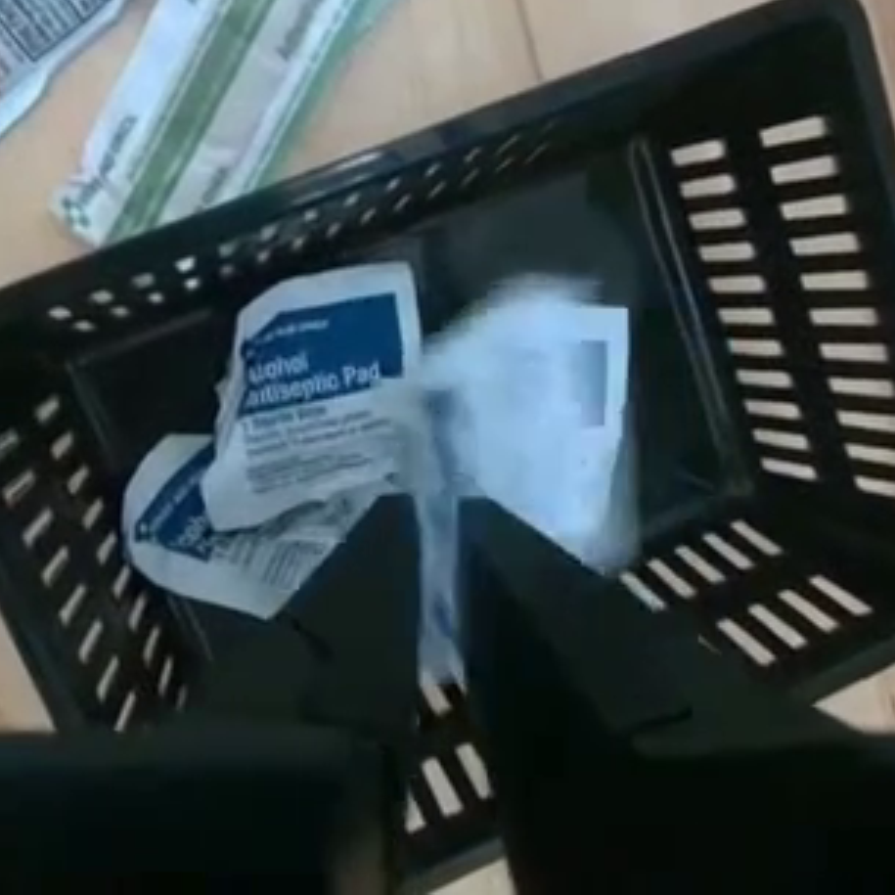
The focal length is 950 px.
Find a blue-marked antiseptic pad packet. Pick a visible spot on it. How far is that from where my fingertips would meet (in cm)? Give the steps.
Where the fingertips would meet: at (440, 531), depth: about 10.9 cm
Blue-marked antiseptic pad packet: at (318, 426), depth: about 17.3 cm
Forward = object depth - fingertip depth = 17.3 - 10.9 = 6.4 cm
Right of the fingertips: about -1.6 cm
Down from the fingertips: about -0.8 cm
Total distance = sqrt(forward^2 + right^2 + down^2) = sqrt(6.4^2 + (-1.6)^2 + (-0.8)^2) = 6.6 cm
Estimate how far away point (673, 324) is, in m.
0.203
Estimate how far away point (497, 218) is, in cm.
19.5
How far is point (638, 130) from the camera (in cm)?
19.3
